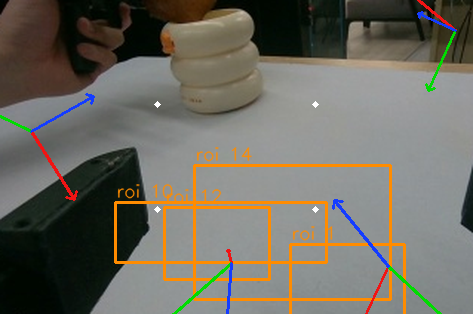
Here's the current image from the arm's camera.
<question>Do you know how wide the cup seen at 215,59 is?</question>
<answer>Close to 98 millimeters.</answer>
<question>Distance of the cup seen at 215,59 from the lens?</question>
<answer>Close to 340 millimeters.</answer>
